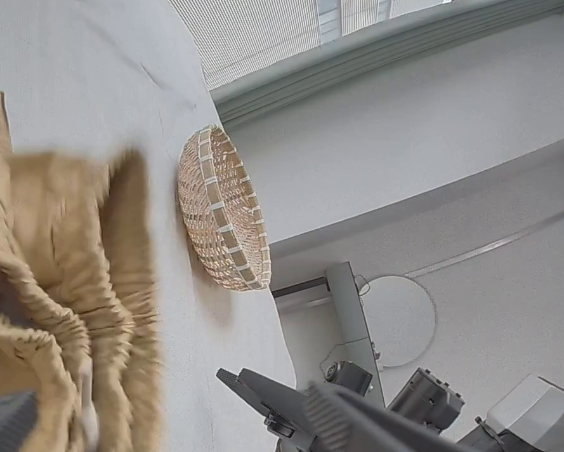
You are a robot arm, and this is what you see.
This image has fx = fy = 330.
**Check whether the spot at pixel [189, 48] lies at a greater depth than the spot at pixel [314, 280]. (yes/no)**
No

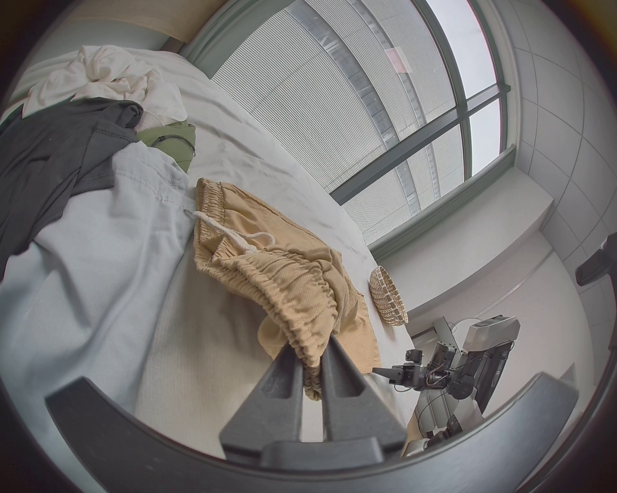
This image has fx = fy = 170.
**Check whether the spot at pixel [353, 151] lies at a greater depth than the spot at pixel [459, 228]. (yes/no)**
No

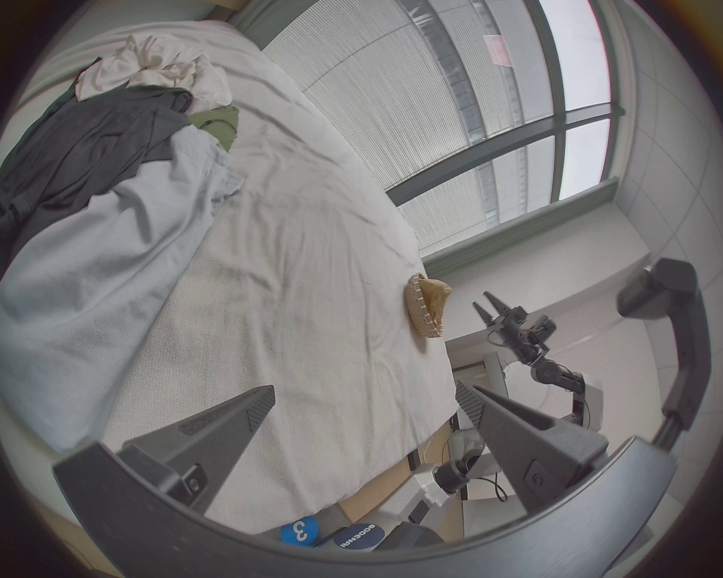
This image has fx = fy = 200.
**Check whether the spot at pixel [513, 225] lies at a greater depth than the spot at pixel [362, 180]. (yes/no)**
Yes

